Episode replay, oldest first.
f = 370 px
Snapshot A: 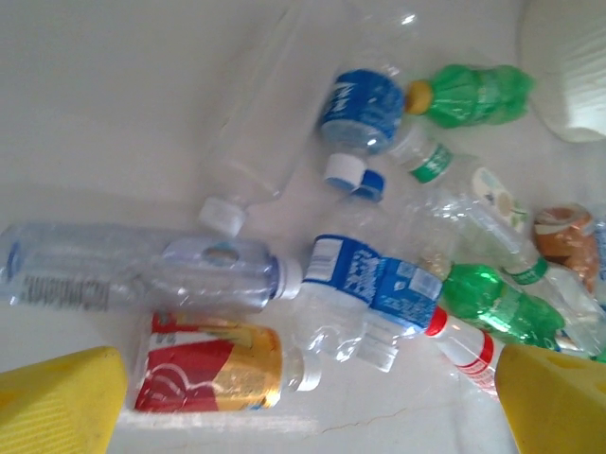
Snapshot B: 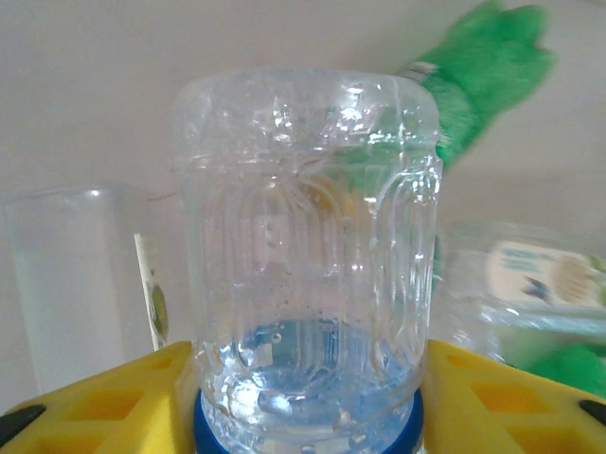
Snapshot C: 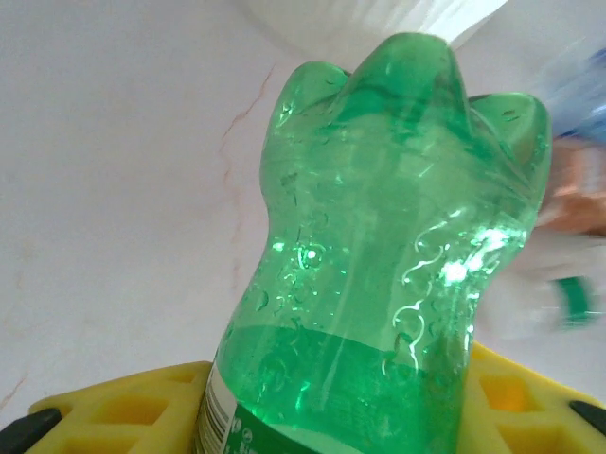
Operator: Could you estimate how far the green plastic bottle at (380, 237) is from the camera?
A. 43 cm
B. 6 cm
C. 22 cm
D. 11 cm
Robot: B
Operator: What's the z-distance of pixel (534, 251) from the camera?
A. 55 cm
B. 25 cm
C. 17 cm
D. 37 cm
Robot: B
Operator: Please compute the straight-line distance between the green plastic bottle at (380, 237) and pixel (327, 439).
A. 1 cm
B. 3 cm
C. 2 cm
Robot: B
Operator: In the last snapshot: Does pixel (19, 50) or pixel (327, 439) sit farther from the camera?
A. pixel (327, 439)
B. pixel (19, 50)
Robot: B
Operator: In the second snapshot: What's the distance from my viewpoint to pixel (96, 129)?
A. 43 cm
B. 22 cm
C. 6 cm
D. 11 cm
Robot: B
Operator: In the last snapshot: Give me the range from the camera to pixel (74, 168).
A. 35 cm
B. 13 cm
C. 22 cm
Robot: C
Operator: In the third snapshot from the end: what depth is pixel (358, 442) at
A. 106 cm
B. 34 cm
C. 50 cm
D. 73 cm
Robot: B
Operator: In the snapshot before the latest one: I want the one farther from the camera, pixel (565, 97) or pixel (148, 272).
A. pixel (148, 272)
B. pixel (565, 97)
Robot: B
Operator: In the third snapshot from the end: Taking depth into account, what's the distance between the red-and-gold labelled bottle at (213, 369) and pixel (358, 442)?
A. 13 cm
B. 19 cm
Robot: B
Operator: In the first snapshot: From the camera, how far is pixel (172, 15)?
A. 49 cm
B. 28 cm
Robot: B
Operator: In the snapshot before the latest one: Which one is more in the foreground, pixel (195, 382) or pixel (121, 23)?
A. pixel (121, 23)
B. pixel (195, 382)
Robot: B
